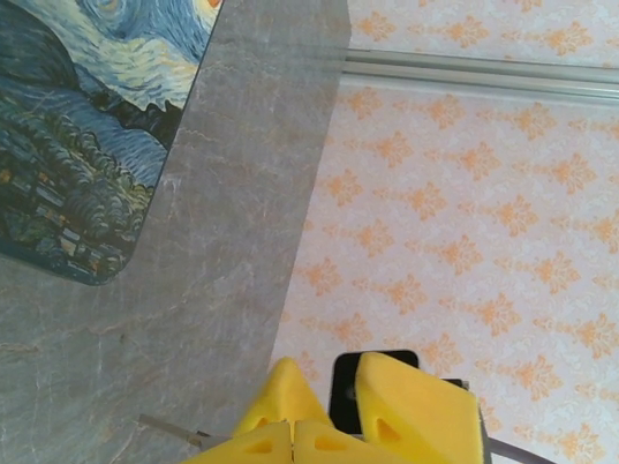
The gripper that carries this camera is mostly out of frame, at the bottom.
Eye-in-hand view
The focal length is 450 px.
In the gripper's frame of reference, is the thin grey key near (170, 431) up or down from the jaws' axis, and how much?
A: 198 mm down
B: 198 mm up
A: 198 mm down
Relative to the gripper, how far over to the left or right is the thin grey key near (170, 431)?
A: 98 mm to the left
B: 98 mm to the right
A: 98 mm to the left
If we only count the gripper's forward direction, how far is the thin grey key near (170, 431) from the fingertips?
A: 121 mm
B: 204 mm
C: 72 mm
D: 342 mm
B: 204 mm
